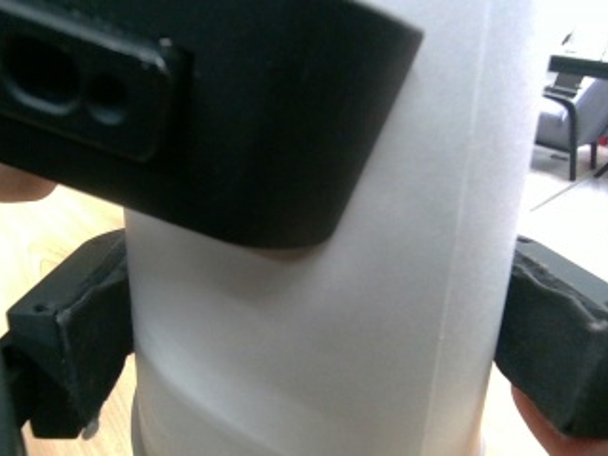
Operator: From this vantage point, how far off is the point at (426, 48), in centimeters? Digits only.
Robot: 4.7
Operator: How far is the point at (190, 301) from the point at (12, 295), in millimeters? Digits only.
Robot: 264
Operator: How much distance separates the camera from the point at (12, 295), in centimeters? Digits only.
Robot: 25.5
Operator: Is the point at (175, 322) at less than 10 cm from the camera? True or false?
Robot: true
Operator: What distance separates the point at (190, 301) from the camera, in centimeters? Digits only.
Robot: 6.0
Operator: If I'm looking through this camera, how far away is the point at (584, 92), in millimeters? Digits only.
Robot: 2953
